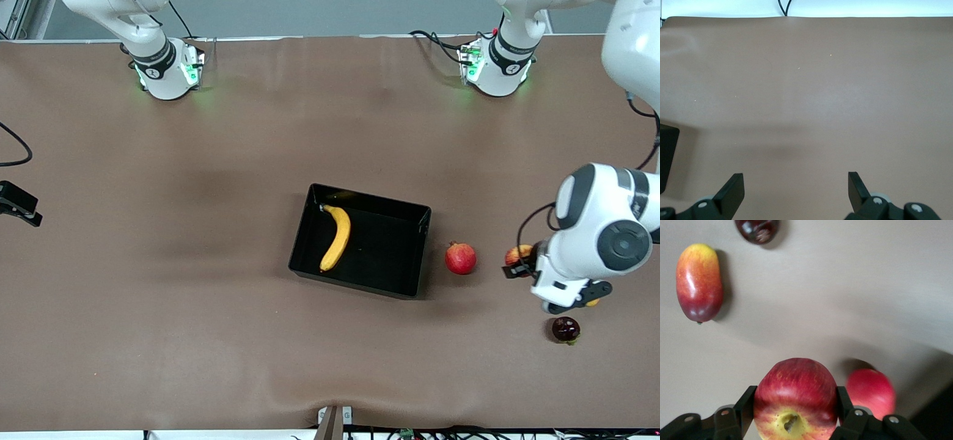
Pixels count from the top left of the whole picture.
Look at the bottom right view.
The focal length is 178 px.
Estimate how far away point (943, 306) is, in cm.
26.5
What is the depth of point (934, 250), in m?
0.247
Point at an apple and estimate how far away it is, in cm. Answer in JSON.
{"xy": [796, 396], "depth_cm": 12.5}
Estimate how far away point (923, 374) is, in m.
0.300
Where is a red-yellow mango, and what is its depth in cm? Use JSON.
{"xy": [699, 282], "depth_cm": 25.7}
